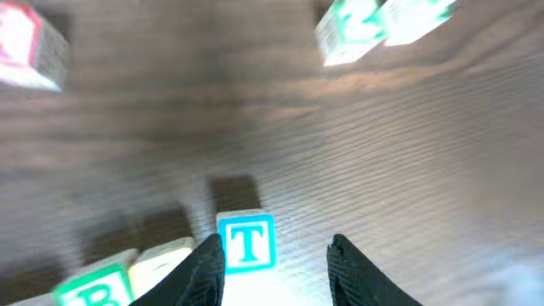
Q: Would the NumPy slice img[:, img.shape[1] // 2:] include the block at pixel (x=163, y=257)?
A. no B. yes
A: A
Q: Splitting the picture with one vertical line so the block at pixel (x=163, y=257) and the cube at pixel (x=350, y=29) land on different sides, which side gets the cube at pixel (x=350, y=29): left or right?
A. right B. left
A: A
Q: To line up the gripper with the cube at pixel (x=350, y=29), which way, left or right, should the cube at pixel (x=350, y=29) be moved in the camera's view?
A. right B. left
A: B
